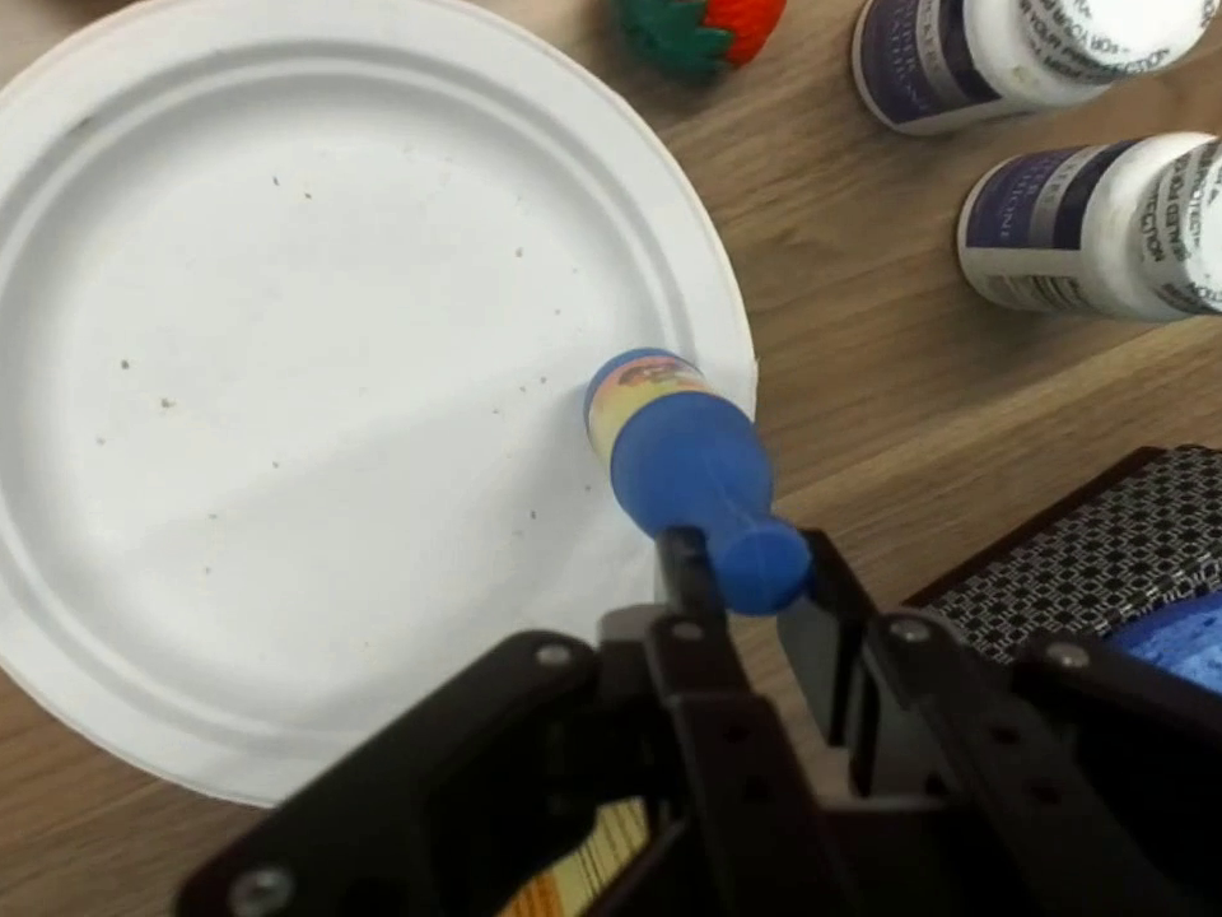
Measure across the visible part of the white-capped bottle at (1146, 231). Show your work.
Real size ≈ 4.4 cm
Edge pixels: (1139, 140), (1153, 321)
Apparent size = √((1153 - 1139)² + (321 - 140)²) = 182 px
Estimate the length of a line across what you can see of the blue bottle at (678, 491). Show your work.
Real size ≈ 3.0 cm
Edge pixels: (629, 514), (765, 453)
Apparent size = √((765 - 629)² + (514 - 453)²) = 149 px
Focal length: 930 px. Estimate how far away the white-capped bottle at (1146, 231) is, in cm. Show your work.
Depth = focal length × real size / apparent size = 930 × 4.4 / 182 = 22.5 cm
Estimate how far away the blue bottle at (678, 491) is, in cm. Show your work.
Depth = focal length × real size / apparent size = 930 × 3.0 / 149 = 18.7 cm
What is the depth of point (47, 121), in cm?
21.2
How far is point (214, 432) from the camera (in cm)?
25.5
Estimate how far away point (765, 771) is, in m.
0.092
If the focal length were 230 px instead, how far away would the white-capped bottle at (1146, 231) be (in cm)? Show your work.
Depth = focal length × real size / apparent size = 230 × 4.4 / 182 = 5.6 cm
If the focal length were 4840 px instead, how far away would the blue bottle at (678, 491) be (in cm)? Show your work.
Depth = focal length × real size / apparent size = 4840 × 3.0 / 149 = 97.4 cm
